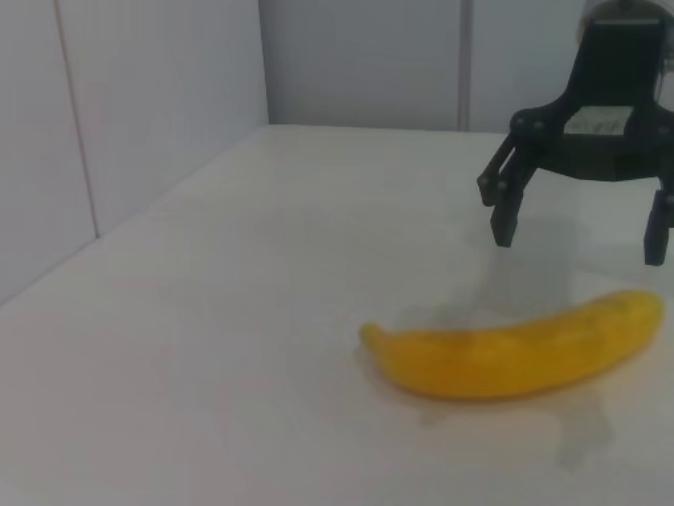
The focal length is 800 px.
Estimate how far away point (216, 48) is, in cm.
82.4
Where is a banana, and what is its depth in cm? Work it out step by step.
Position in the image: (559, 350)
Edge pixels: (378, 368), (656, 332)
Span in the image = √((656 - 378)² + (368 - 332)²) = 280 px
Physical span ≈ 16.2 cm
Depth = focal length × physical span / span in the image = 800 × 16.2 / 280 = 46.3 cm
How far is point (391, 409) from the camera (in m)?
0.434
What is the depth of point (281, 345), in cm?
50.1
